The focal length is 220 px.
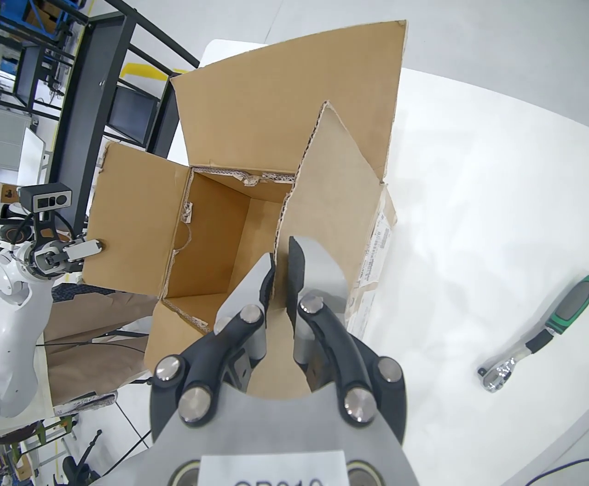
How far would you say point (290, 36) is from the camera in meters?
1.162

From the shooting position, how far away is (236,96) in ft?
0.824

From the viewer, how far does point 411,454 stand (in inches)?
13.45

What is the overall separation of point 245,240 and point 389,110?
1.117 feet

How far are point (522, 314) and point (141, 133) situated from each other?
2143mm

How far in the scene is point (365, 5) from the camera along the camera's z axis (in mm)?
980

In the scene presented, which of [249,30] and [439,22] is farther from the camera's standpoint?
[249,30]

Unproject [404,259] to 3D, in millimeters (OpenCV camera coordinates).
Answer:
(188, 31, 353)

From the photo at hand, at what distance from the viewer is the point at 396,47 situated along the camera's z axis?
0.162 meters

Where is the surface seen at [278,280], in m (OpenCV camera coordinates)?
(-0.005, 0.022, 0.119)

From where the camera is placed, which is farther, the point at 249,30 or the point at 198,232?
the point at 249,30

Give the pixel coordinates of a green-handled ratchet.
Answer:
(536, 343)

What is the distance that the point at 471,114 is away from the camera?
306 millimetres

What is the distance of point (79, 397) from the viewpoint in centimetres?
68.0

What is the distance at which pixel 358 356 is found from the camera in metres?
0.065

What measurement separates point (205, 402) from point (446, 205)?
1.267ft

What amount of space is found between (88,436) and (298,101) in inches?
122.24

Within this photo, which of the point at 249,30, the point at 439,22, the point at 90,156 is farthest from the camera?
the point at 249,30
